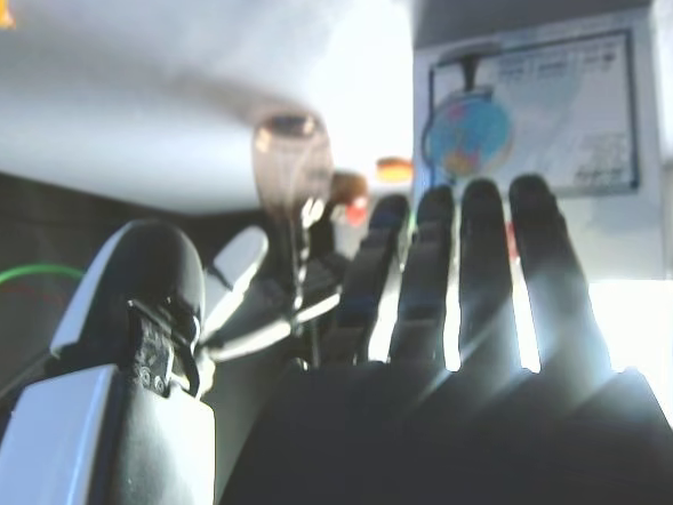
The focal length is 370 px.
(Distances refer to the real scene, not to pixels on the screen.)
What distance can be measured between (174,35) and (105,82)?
0.375ft

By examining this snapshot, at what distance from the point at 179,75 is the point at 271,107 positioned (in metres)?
0.079

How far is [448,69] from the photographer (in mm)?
240

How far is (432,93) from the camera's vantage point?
0.797 ft

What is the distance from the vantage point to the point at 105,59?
300 mm

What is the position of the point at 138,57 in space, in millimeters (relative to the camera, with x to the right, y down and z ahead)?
(-147, -146, 293)

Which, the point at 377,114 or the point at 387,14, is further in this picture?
the point at 377,114

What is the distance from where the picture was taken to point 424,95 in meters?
0.246

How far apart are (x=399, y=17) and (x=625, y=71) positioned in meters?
0.131

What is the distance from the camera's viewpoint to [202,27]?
25.2 centimetres

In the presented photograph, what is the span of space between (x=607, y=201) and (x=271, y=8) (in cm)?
22.1

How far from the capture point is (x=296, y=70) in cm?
29.0

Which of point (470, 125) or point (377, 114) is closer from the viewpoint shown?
point (470, 125)

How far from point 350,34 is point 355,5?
1.01 inches

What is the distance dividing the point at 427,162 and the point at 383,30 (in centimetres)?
8.7

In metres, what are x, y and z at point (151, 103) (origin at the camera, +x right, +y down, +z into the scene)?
(-0.173, -0.140, 0.368)

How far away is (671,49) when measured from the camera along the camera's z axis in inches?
8.68

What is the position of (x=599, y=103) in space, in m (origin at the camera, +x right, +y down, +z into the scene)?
(0.145, -0.083, 0.196)

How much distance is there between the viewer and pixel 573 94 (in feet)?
0.665

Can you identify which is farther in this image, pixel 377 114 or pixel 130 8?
pixel 377 114

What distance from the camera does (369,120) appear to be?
366 millimetres
